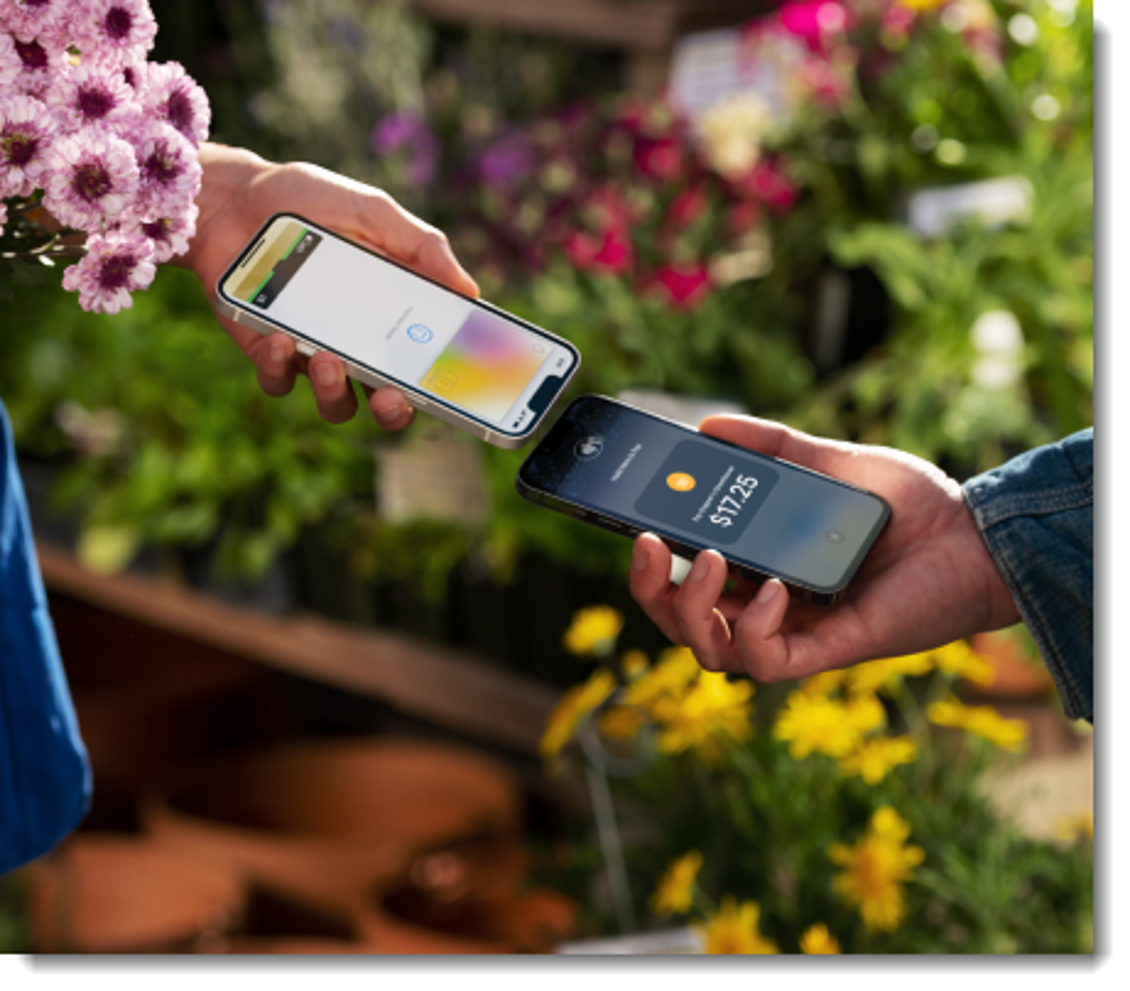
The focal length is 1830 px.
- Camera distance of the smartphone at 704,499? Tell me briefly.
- Roughly 709 mm from the viewpoint.
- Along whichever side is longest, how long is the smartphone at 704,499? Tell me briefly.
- Roughly 134 mm at its longest.
